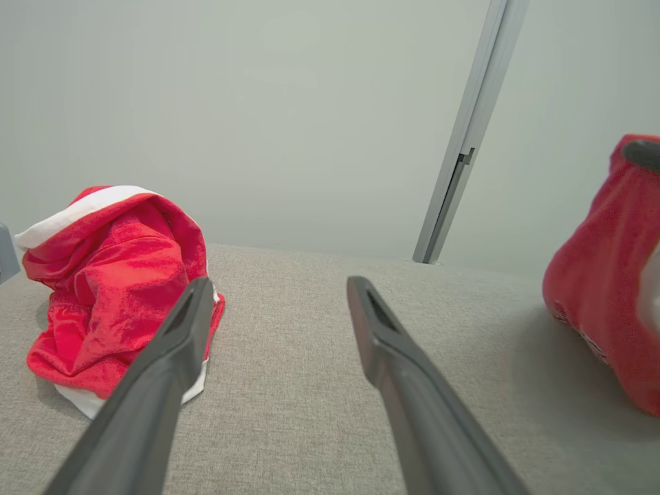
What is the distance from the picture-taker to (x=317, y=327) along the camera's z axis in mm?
312

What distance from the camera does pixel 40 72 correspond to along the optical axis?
21.92 inches

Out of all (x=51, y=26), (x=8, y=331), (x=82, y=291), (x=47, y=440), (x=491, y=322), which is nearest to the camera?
(x=47, y=440)

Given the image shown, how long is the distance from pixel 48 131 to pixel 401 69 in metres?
0.69

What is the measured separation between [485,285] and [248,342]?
1.072ft

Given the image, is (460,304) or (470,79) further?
(470,79)

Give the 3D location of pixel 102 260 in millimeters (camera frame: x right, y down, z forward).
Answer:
(-156, 8, 214)

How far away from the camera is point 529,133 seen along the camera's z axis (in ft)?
2.39

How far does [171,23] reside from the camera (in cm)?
56.3

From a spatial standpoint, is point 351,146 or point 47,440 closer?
point 47,440

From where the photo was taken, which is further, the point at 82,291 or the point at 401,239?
the point at 401,239

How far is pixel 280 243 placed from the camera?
0.76m

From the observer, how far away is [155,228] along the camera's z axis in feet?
0.78

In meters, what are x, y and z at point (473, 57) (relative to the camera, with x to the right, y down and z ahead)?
(0.258, -0.345, 0.655)

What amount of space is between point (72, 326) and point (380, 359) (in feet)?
0.83

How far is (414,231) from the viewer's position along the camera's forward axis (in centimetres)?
79.4

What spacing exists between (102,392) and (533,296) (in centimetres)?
47.1

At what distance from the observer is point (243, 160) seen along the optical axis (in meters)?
0.68

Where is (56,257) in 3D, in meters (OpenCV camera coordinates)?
(-0.198, 0.007, 0.220)

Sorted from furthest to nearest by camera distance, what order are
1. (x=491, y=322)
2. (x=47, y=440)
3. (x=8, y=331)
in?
(x=491, y=322), (x=8, y=331), (x=47, y=440)

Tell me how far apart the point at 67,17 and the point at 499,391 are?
821mm

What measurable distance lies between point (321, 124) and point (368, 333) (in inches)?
25.29

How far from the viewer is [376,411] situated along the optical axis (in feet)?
0.78
